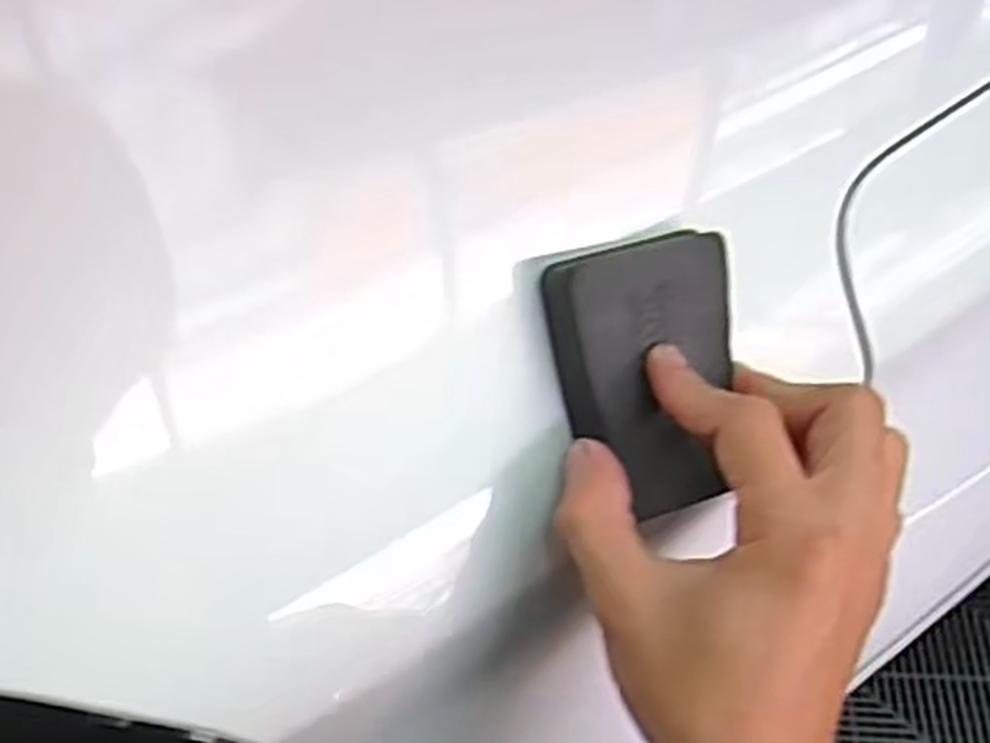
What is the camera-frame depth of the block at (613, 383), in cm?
32.9
